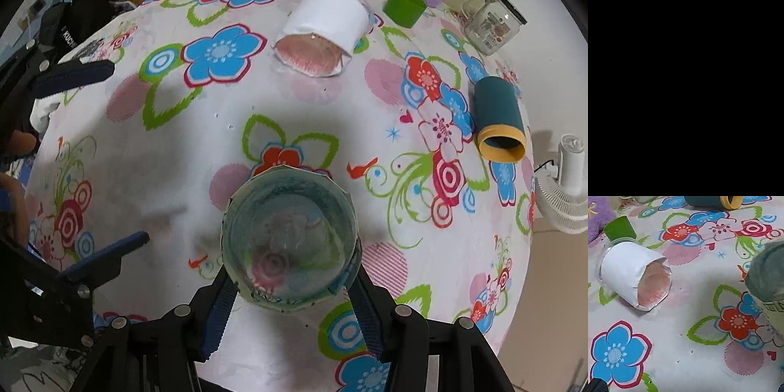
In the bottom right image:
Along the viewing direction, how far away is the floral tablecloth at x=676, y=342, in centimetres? 21.1 centimetres
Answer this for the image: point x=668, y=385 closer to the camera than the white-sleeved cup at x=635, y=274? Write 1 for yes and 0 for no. 1
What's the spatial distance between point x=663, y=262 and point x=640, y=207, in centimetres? 34.3 centimetres
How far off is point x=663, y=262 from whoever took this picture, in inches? 9.6 inches
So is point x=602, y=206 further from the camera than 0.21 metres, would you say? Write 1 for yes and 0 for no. 1
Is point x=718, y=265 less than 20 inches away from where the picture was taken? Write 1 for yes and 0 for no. 1
